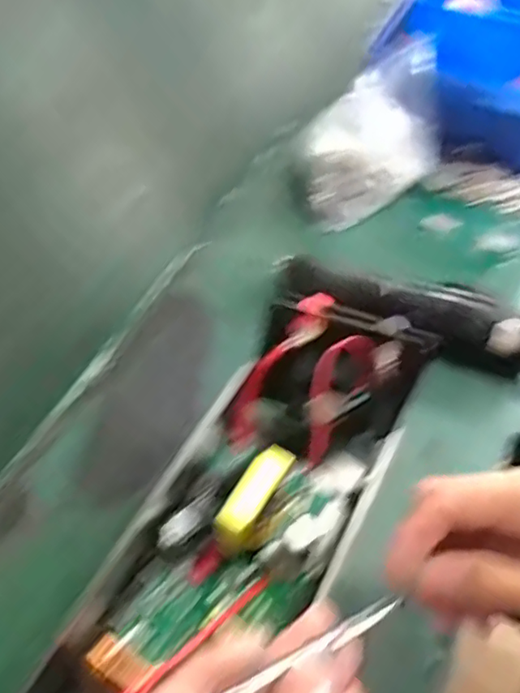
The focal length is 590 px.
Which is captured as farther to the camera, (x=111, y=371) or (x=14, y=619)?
(x=111, y=371)

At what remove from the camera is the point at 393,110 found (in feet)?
1.639

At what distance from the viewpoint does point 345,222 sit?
19.91 inches

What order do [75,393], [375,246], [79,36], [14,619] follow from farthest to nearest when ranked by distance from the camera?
[79,36] > [375,246] > [75,393] > [14,619]

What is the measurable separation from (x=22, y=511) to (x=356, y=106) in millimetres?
418

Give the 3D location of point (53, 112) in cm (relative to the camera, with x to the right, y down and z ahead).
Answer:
(-41.5, -47.2, 117.1)

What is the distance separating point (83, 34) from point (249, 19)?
98.0cm

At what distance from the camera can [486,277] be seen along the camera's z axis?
50.8 cm

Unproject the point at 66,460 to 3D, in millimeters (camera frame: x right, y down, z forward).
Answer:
(-122, 72, 371)

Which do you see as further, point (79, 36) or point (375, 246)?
point (79, 36)

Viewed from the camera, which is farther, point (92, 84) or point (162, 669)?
point (92, 84)

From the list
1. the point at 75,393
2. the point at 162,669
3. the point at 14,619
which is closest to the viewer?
the point at 162,669

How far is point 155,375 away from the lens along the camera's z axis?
16.19 inches

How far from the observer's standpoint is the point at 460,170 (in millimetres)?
548

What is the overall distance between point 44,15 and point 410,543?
44.78 inches

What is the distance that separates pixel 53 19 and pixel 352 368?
1029mm

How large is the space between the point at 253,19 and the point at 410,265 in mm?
1688

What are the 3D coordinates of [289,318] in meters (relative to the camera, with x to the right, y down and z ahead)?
(0.017, -0.016, 0.341)

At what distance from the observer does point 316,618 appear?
229mm

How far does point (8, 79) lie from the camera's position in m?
1.125

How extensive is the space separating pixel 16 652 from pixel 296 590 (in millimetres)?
157

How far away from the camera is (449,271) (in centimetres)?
50.2

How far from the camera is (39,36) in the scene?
107.0cm
